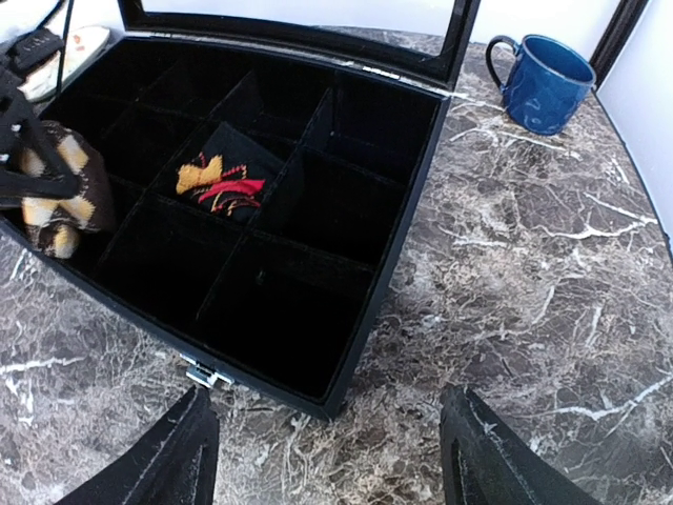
### How do point <586, 409> and point <301, 27> compare, which is closer to the camera?
(A) point <301, 27>
(B) point <586, 409>
(B) point <586, 409>

### For this image, determine the depth of point <472, 438>.
(A) 10.6cm
(B) 7.2cm
(B) 7.2cm

### Would point <95, 471> be more than 10cm from the camera in this shot?
(A) Yes
(B) No
(A) Yes

### What's the camera depth reading for point <463, 225>?
(A) 28.5cm
(B) 18.7cm
(A) 28.5cm

### Depth to point <529, 406>, please.
(A) 5.3cm
(B) 8.5cm
(C) 21.5cm
(D) 13.5cm
(C) 21.5cm

### Distance between point <95, 471> and point <529, 406> please
(A) 22.2cm
(B) 31.7cm
(C) 45.2cm
(B) 31.7cm

